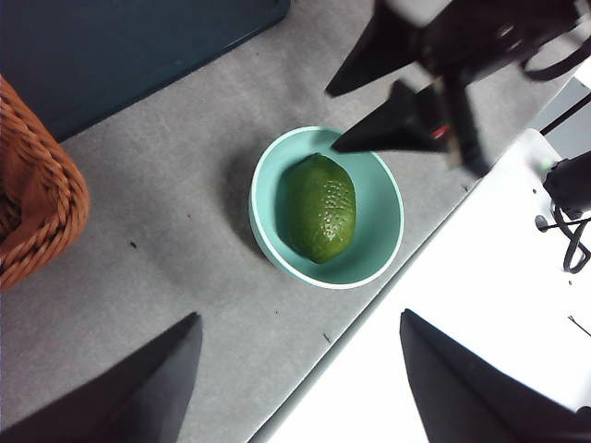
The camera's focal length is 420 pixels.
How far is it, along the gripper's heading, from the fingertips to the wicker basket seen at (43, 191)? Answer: I'd say 0.116 m.
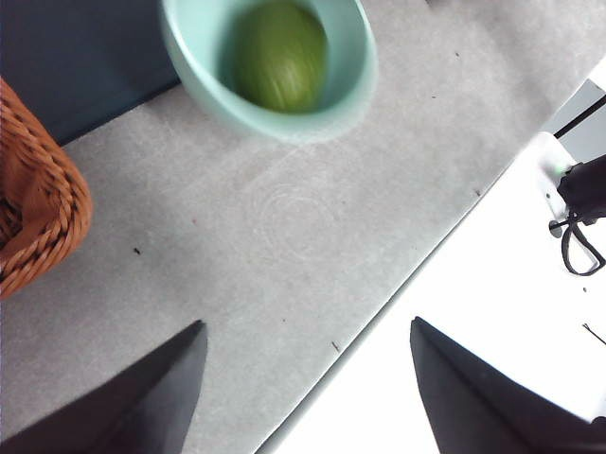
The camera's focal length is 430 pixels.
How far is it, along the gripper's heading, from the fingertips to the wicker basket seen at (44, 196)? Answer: I'd say 0.117 m.
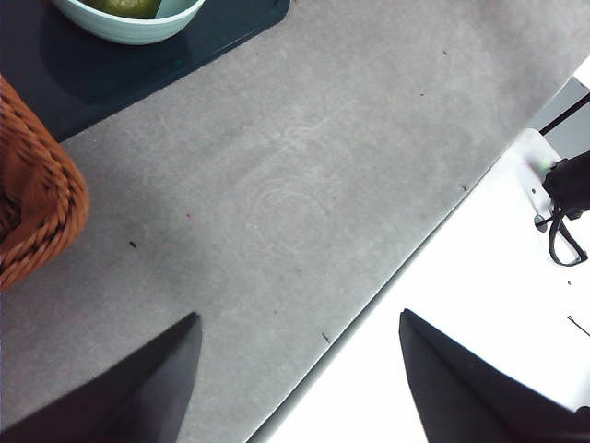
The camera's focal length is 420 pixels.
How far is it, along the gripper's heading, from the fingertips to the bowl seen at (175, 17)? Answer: I'd say 0.216 m.
